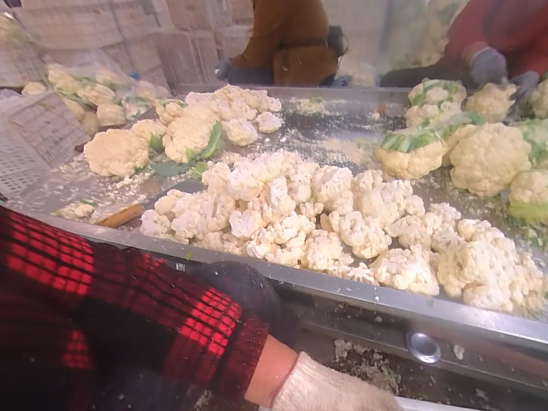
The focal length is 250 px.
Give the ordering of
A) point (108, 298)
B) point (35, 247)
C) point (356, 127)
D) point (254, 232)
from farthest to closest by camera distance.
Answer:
point (356, 127) → point (254, 232) → point (108, 298) → point (35, 247)

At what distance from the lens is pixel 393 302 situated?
15.67 inches

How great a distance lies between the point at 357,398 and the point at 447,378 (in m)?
0.66

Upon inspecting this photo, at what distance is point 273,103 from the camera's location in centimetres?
115.3

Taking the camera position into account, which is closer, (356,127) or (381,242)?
(381,242)

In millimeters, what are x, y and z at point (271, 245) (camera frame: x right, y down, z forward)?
(-6, 80, 506)

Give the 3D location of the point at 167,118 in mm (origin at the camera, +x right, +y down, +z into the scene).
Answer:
(-443, -360, 1029)

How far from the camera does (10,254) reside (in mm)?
181

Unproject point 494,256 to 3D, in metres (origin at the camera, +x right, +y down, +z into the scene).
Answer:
(0.367, 0.085, 0.415)

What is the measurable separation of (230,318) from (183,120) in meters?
0.69

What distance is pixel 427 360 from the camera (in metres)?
0.51

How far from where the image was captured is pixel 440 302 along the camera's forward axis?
1.283 ft

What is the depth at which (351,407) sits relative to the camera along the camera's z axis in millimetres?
222

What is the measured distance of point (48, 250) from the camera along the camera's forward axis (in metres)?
0.21

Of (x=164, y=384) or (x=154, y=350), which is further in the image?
(x=164, y=384)

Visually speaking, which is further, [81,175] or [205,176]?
[81,175]

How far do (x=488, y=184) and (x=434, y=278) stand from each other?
1.121 ft

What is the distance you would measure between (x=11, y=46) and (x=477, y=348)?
9.479 ft

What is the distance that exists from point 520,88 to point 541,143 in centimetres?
30.3

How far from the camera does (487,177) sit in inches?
23.15

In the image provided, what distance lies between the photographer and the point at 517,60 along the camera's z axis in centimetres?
98.0

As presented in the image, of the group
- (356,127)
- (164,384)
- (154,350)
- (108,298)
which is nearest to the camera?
(108,298)

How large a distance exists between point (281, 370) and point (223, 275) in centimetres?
15.2
